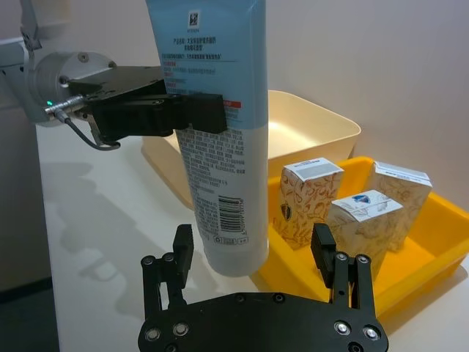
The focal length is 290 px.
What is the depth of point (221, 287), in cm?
30.0
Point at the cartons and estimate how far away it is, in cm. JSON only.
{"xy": [311, 199], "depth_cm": 31.3}
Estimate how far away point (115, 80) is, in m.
0.189
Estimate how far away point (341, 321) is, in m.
0.110
